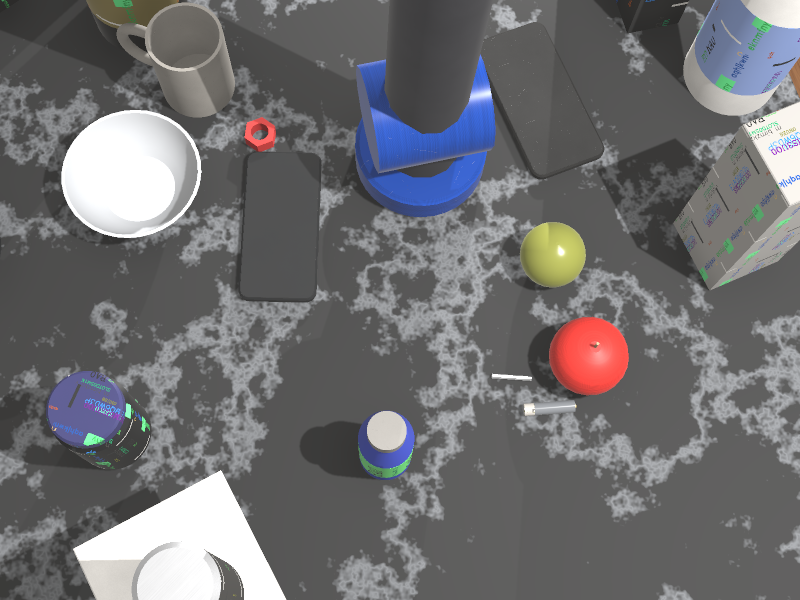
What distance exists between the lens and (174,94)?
3.280 feet

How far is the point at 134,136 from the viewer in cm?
101.1

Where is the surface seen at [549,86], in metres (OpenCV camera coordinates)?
(0.139, -0.199, 1.044)

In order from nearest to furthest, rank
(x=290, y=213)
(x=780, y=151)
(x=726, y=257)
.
1. (x=780, y=151)
2. (x=726, y=257)
3. (x=290, y=213)

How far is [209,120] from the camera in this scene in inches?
40.76

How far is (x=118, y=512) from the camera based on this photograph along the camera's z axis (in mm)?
928

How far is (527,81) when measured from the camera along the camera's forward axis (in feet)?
3.43

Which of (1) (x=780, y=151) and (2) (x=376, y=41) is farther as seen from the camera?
(2) (x=376, y=41)

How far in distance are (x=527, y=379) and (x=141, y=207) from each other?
37.5cm

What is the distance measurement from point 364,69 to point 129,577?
42.9cm

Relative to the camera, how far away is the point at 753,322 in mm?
989

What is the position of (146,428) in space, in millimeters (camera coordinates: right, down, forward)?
(-208, 106, 922)

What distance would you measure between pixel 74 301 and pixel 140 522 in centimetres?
25.6

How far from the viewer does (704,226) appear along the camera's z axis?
3.130 feet

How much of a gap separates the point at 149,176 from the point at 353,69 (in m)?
0.21

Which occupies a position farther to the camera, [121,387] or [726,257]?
[726,257]

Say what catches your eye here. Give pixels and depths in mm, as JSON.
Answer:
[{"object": "nut", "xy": [257, 127], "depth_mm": 1027}, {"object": "ball", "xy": [552, 254], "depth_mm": 946}]

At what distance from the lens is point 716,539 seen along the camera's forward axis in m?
0.93
